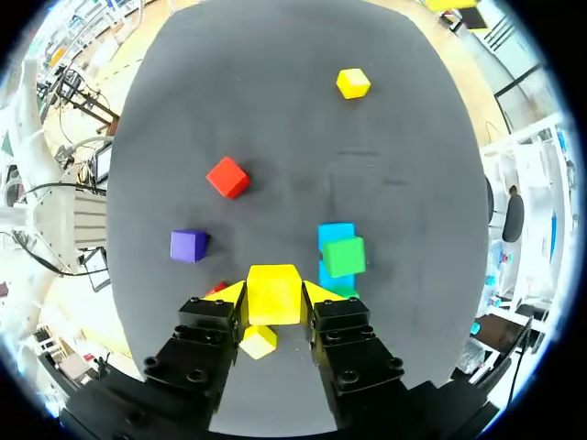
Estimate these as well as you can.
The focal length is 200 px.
(1) How much distance separates the camera from the yellow plastic cube seen at x=273, y=287? A rough figure will do.
Solution: 10 centimetres
(2) How far into the scene is the surface at x=140, y=191, counting from the camera? A rough figure will do.
Solution: 21 centimetres
(3) Looking at this photo, what's the depth of the surface at x=439, y=225? A rough figure will do.
Solution: 21 centimetres
(4) Estimate how far from the lens the surface at x=401, y=233 is. A rough figure will do.
Solution: 21 centimetres
(5) Is distance camera to the surface at x=175, y=225 smaller than 48 centimetres?
Solution: yes
(6) Estimate depth: the surface at x=274, y=62. A rough figure will do.
Solution: 22 centimetres
(7) Compute the depth of the surface at x=406, y=290 in camera coordinates. A rough figure will do.
Solution: 20 centimetres
